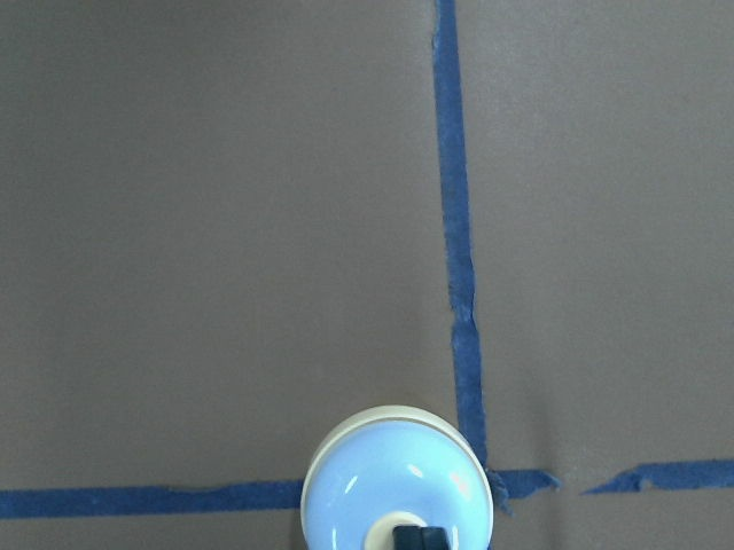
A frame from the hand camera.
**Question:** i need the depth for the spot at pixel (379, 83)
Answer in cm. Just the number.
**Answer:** 19.9

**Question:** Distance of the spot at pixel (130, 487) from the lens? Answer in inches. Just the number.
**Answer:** 7.4

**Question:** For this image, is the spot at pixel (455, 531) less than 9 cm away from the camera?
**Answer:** no

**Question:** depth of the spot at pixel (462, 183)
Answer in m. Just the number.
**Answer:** 0.197

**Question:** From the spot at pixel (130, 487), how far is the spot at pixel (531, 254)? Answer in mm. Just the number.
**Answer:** 167

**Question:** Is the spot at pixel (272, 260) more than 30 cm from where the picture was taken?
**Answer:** no

